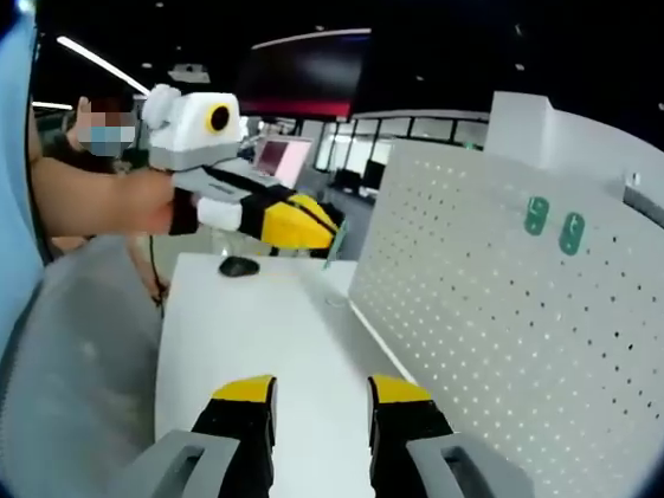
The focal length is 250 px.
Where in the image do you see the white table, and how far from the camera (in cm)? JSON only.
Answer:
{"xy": [258, 335], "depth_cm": 39.3}

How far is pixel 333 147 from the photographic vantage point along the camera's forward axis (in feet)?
17.691

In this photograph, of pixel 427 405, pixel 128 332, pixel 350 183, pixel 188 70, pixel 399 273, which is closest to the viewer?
pixel 427 405

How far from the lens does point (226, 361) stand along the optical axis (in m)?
0.318

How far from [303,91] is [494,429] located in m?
0.935

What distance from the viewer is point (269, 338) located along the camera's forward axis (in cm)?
39.3

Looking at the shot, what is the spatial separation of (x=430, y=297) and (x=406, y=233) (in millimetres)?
120

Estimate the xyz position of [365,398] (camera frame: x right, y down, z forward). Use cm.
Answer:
(5.1, 21.8, 32.0)

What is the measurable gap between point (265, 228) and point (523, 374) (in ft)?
1.037

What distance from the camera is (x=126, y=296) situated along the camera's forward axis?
27.2 centimetres

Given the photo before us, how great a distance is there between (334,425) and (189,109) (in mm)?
370

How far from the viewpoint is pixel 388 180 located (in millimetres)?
473

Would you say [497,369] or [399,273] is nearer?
[497,369]

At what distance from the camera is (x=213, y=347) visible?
334 millimetres

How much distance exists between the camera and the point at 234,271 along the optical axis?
541 millimetres

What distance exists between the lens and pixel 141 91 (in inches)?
123.40

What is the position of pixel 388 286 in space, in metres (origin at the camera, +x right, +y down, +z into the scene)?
(0.105, 0.069, 0.451)
